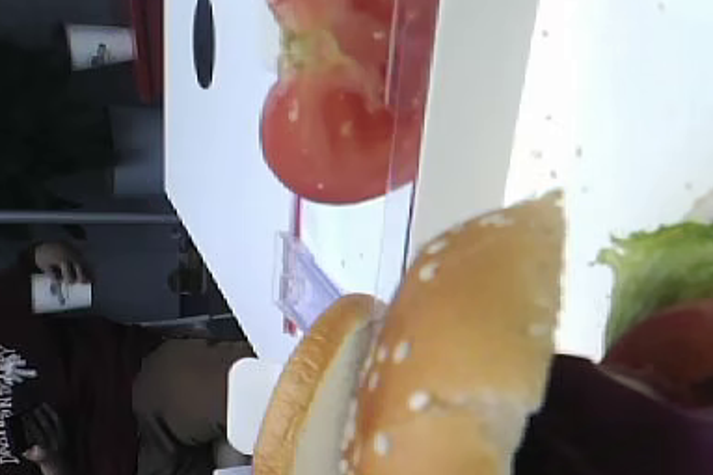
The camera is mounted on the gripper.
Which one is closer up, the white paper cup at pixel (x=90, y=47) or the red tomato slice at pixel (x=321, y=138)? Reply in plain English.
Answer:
The red tomato slice sits closer.
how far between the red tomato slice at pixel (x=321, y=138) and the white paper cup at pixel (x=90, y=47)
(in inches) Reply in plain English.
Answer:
That's roughly 56.4 in.
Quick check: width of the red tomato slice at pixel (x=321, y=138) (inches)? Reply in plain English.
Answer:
Something like 1.8 in.
